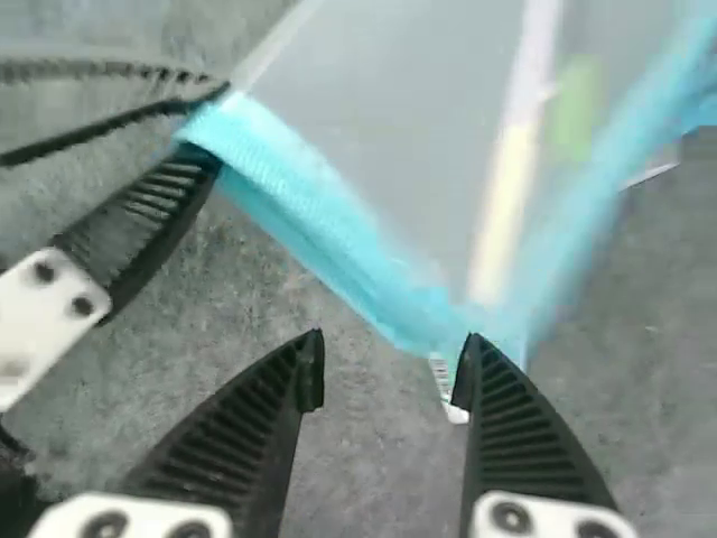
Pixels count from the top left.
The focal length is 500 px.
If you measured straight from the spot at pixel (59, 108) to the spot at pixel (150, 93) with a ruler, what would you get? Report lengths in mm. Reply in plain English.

A straight line from the spot at pixel (59, 108) to the spot at pixel (150, 93) would be 23 mm long.

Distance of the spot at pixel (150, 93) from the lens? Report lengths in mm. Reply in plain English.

The camera is separated from the spot at pixel (150, 93) by 141 mm.

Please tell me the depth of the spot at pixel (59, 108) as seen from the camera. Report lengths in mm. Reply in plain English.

In this image, the depth of the spot at pixel (59, 108) is roughly 129 mm.

